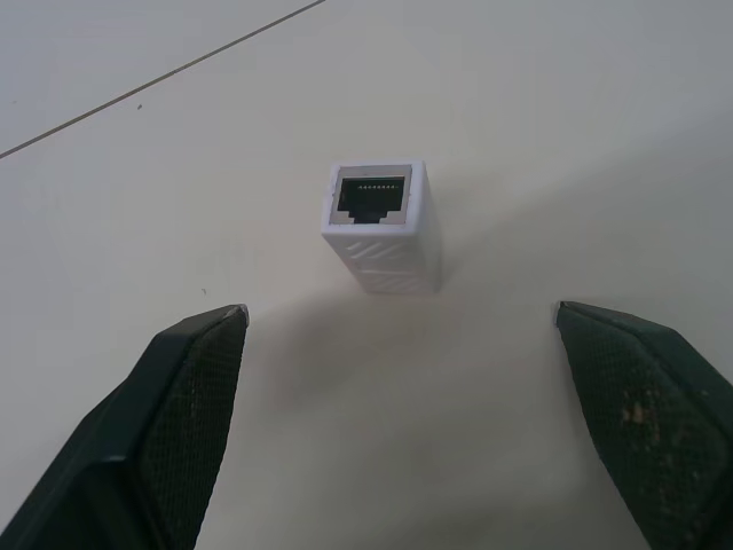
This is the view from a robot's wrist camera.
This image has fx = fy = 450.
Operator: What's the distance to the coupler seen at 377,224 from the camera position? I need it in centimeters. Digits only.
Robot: 9.3
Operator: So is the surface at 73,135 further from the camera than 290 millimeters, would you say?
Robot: No.
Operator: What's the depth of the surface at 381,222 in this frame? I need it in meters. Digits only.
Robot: 0.093
